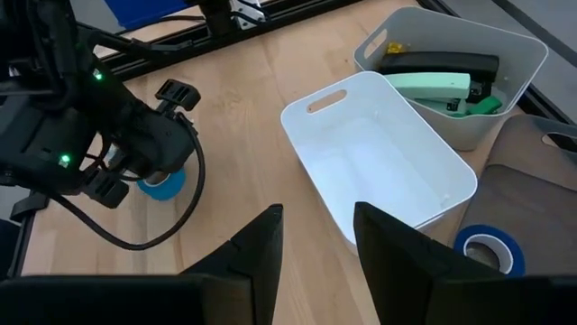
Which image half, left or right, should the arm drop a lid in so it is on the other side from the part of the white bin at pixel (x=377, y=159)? left
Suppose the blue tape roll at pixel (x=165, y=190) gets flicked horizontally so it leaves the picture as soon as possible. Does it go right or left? left
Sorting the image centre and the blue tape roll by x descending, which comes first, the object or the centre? the centre
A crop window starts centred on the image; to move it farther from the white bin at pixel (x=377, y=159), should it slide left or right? left
